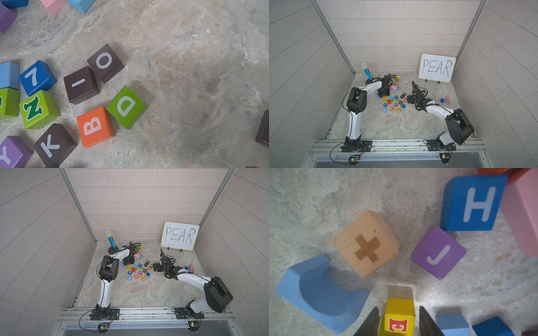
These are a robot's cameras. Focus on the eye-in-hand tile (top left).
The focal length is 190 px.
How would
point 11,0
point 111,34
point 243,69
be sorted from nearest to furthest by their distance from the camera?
point 243,69, point 111,34, point 11,0

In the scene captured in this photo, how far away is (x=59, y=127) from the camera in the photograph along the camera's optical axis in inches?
8.45

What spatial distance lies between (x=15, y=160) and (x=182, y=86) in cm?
18.6

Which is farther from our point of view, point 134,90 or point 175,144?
point 134,90

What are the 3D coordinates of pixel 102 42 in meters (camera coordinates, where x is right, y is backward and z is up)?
(-0.039, -0.240, 0.049)

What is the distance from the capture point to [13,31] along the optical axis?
279mm

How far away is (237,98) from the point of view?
7.34 inches

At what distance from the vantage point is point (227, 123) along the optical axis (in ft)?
0.603

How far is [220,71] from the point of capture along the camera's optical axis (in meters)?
0.197

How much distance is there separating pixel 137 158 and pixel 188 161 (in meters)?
0.049

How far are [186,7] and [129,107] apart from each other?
13.3 centimetres

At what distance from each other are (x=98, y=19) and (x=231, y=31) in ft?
0.545

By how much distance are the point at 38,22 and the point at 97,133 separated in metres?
0.175

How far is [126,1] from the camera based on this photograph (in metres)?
0.246

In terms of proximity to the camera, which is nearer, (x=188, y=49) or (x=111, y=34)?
(x=188, y=49)

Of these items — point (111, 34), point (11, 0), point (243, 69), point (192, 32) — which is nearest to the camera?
point (243, 69)

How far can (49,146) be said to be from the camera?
8.13 inches

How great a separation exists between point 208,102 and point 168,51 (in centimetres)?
7.0

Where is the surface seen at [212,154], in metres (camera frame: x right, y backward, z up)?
(0.076, -0.182, -0.062)

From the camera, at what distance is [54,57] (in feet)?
0.827

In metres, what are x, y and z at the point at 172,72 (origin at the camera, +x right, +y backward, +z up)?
(0.044, -0.209, 0.012)

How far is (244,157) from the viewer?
17.4 cm
